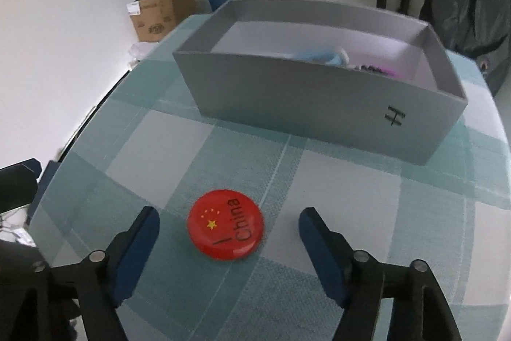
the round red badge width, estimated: 0.044 meters
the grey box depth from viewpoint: 0.115 meters
